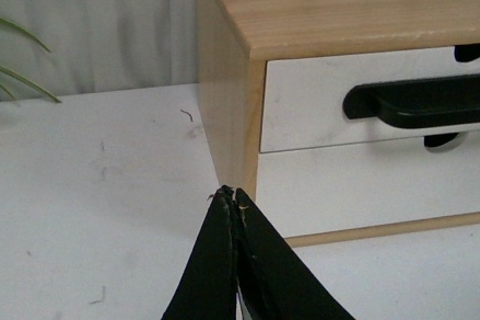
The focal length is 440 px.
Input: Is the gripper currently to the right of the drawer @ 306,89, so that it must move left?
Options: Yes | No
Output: No
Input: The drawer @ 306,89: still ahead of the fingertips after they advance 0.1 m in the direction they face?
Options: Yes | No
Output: Yes
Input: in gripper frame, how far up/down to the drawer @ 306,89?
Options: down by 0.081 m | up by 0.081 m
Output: down by 0.081 m
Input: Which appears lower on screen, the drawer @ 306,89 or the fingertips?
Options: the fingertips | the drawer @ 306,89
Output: the fingertips
